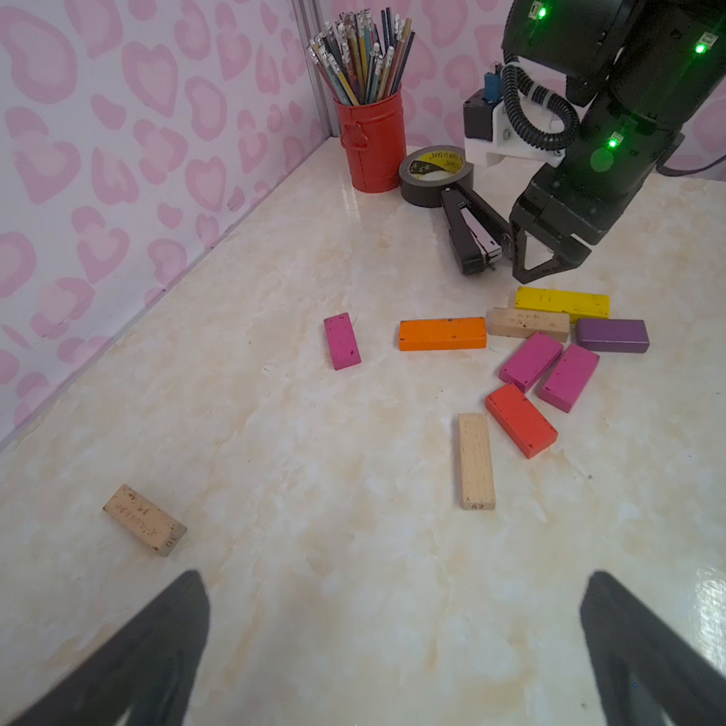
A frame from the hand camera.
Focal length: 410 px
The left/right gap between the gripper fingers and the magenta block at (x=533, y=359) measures five inches right.
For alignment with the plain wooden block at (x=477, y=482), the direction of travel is right.
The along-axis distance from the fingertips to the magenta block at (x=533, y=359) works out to eleven inches.
